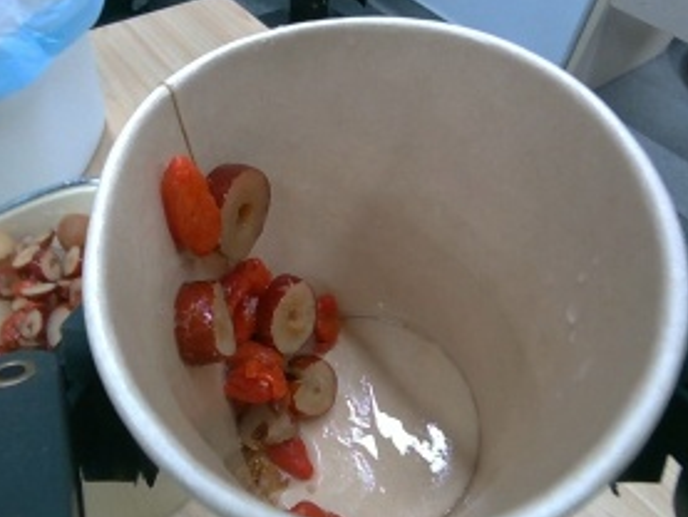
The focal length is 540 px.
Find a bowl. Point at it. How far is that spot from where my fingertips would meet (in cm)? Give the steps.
Where the fingertips would meet: at (349, 259), depth ≈ 11.2 cm
Bowl: at (473, 215), depth ≈ 12.3 cm
Ahead = object depth − fingertip depth = 12.3 − 11.2 = 1.1 cm
Right of the fingertips ≈ 2.9 cm
Down from the fingertips ≈ -1.0 cm
Straight-line distance = √(ahead² + right² + down²) = √(1.1² + 2.9² + (-1.0)²) = 3.3 cm
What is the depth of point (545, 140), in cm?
9.2
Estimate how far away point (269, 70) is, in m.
0.10
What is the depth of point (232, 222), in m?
0.11
